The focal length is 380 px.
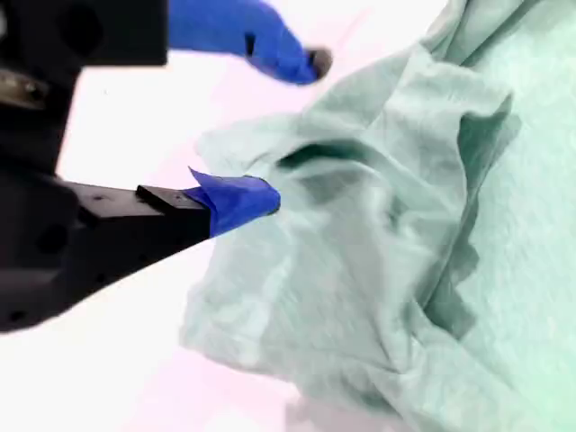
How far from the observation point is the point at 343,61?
0.153 meters

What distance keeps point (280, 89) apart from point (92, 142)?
199mm

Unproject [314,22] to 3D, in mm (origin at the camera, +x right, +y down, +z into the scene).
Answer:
(3, -85, 164)

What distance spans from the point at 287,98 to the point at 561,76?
0.101 m

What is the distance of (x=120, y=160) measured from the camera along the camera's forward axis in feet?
0.873

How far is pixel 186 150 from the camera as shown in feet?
0.709

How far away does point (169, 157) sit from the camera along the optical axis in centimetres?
22.7

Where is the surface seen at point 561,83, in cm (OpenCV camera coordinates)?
(6.7, -3.7, 10.6)

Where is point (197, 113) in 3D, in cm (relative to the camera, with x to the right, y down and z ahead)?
(-6.1, -5.7, 21.5)

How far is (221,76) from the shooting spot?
0.674 ft

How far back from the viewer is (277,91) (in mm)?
175

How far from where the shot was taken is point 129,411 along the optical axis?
0.212m

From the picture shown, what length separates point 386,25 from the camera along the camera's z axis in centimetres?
14.1

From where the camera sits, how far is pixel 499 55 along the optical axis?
11.9cm

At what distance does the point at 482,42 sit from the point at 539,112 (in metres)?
0.032

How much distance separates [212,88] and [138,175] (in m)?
0.082

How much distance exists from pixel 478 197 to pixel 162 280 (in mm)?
167
